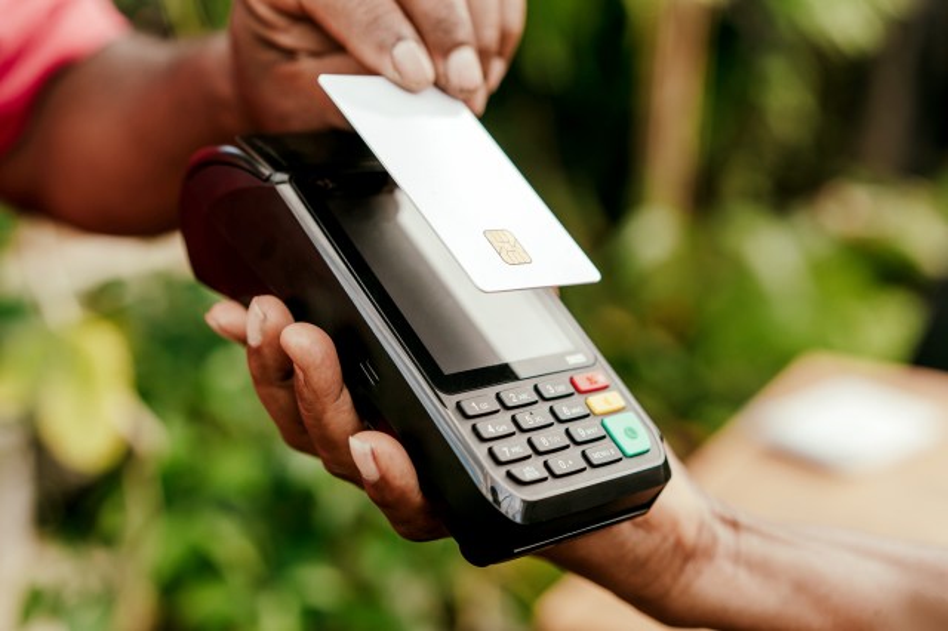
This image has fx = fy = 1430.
the white credit card actual length = 9.0 cm
range to the white credit card = 40.3 cm
